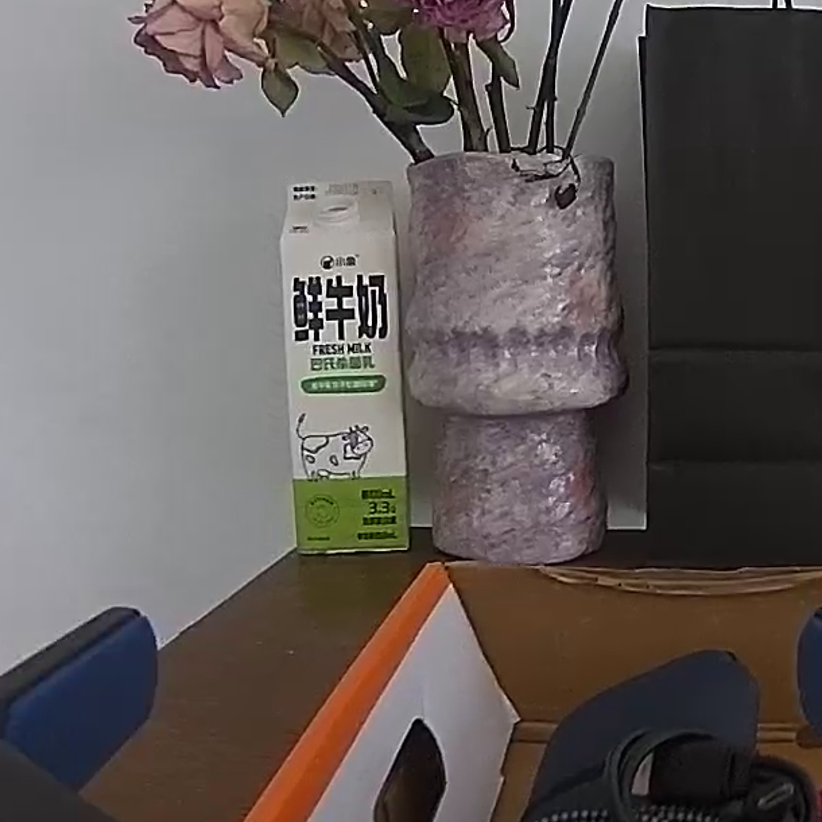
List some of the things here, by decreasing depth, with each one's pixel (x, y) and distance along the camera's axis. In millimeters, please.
- milk carton: [346, 444], 622 mm
- stone flower vase: [514, 314], 567 mm

